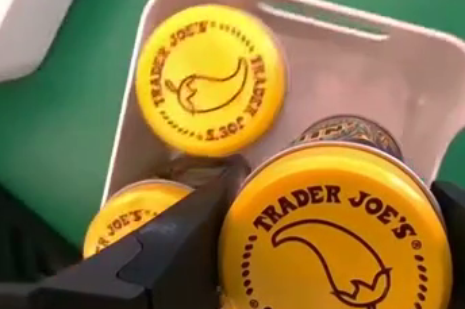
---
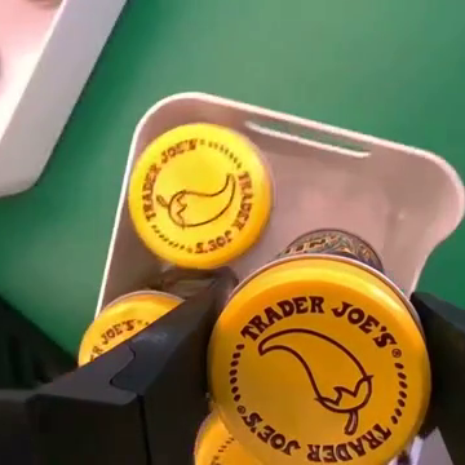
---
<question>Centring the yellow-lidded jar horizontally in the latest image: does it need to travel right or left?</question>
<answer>Right</answer>
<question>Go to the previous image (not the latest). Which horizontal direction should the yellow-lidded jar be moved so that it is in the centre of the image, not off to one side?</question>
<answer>Right</answer>
